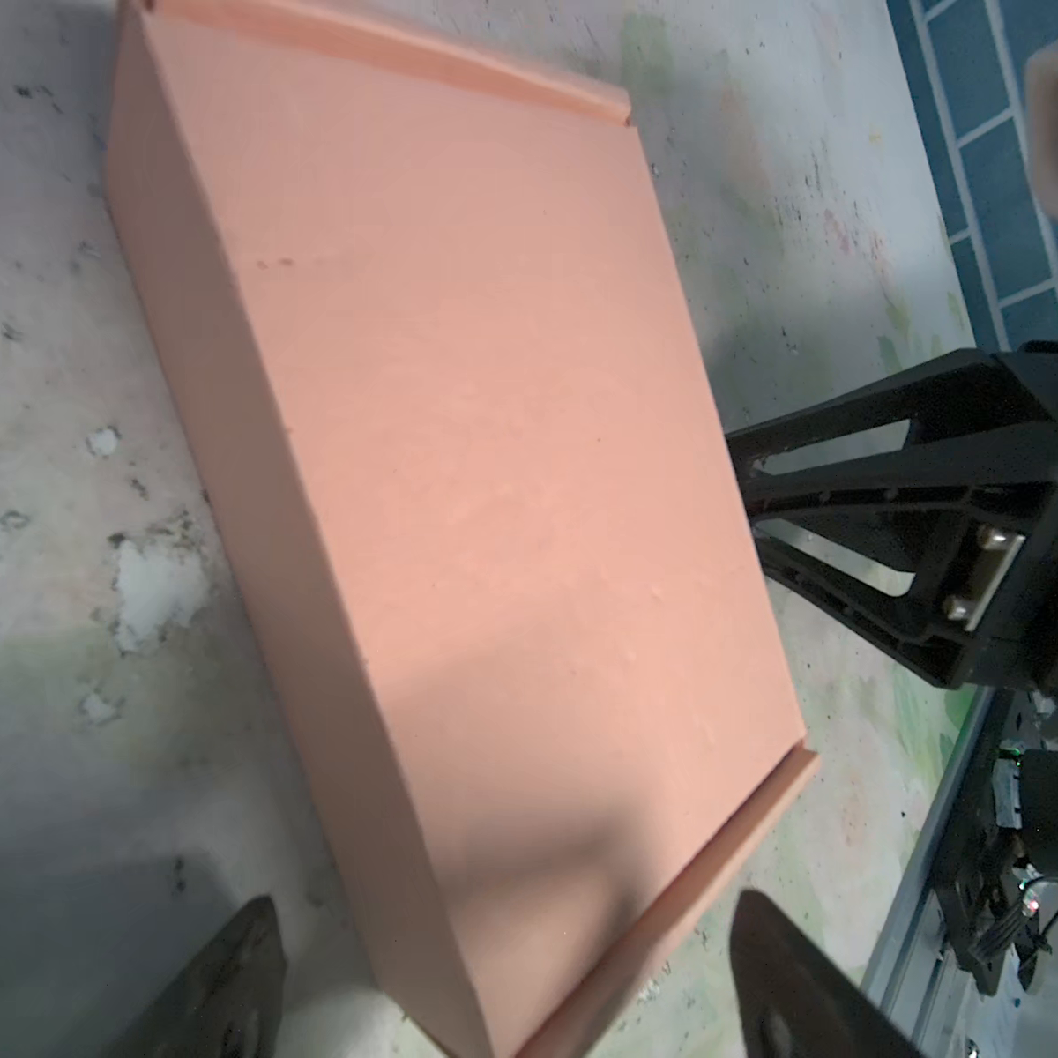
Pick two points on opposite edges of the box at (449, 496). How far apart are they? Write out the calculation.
True size: about 10.9 cm
Edges: (232, 564), (715, 413)
Size in the image = sqrt((715 - 232)^2 + (564 - 413)^2) = 506 px
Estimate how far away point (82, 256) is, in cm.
10.2
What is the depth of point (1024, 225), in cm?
47.9
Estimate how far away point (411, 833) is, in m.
0.08
